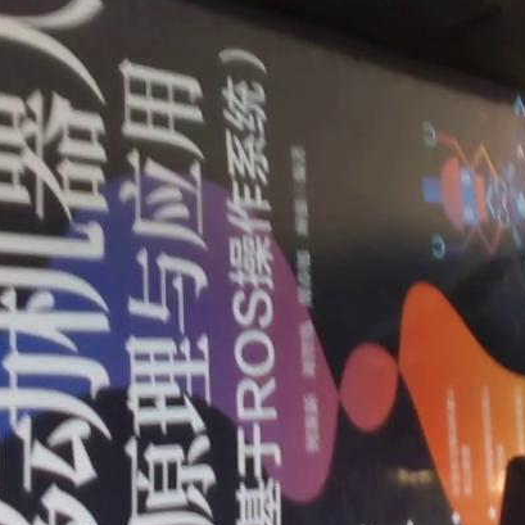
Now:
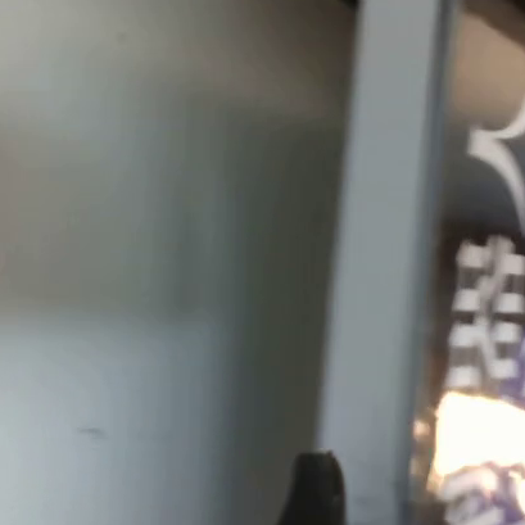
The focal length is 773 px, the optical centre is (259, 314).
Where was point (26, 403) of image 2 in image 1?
out of view
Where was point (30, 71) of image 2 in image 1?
out of view
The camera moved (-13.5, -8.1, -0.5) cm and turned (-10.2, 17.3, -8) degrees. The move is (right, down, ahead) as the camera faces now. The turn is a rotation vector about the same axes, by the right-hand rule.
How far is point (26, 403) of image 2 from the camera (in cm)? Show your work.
Match in image 1: out of view, so can't triangulate
Depth by eye ~ 16.1 cm
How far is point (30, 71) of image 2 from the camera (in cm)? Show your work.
Match in image 1: out of view, so can't triangulate
Depth by eye ~ 15.9 cm
